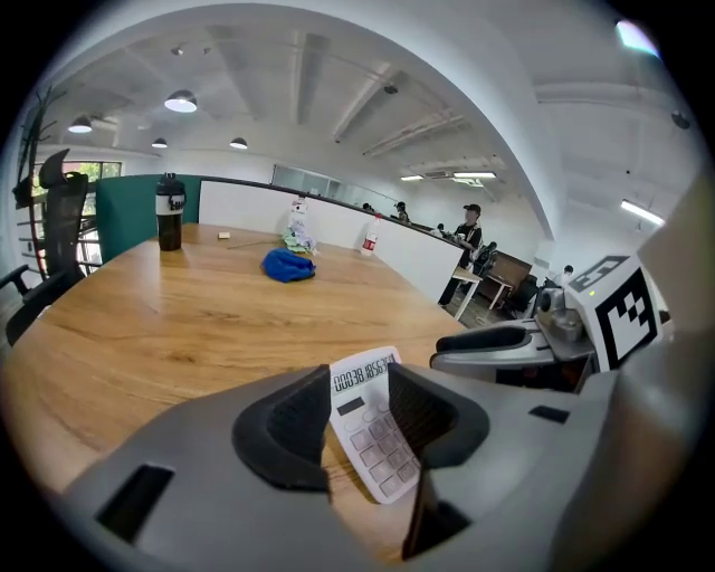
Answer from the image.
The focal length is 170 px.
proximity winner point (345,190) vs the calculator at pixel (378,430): The calculator at pixel (378,430).
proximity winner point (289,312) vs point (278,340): Point (278,340).
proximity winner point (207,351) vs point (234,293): Point (207,351).
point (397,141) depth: 355.3 cm.
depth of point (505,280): 314.1 cm.
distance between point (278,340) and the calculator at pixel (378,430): 17.5 cm.
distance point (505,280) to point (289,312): 457.1 cm.
